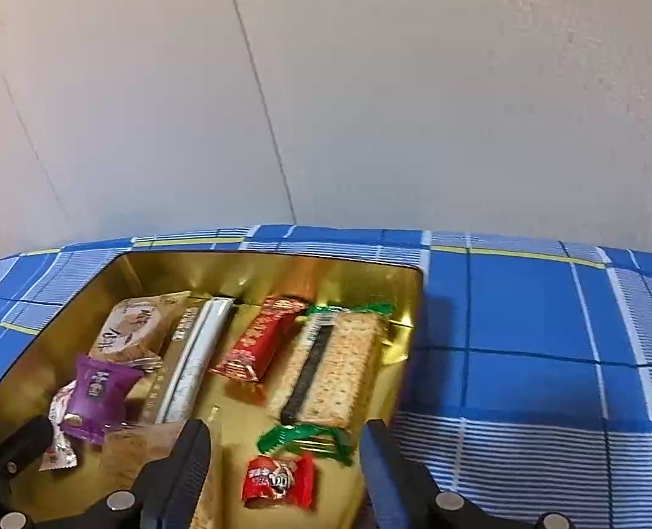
- Depth estimate for the small red candy at (278, 481), please.
- 15.5 cm
- Estimate the distance from the camera to point (147, 37).
- 31.9 cm
- Point (437, 99) is how far from the camera?
- 30.7 cm
- So which is further, point (27, 105) or point (579, 190)?
- point (27, 105)
- How far do you reckon the small red candy at (278, 481) is from point (27, 105)?
- 58.2 cm
- the depth at point (416, 253)?
- 31.9 cm
- How far apart, point to point, are point (416, 253) and point (55, 348)?
- 31.9 cm
- depth from camera for point (55, 348)
- 25.2 cm
